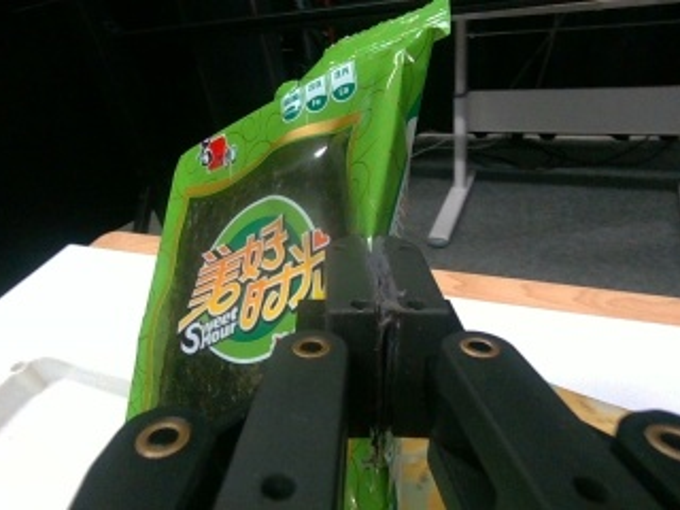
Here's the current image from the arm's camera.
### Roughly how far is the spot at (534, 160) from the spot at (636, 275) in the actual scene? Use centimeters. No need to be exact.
72

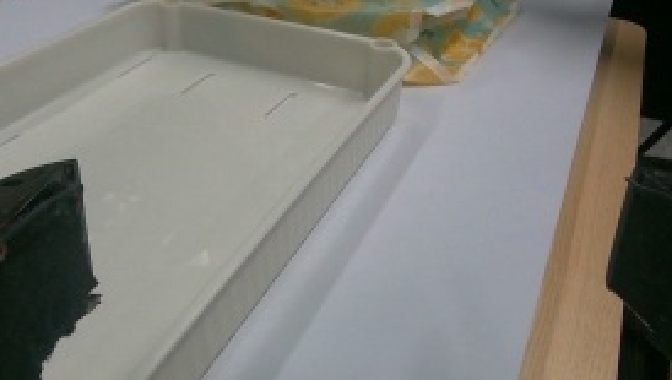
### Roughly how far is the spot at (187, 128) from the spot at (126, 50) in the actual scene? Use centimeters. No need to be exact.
10

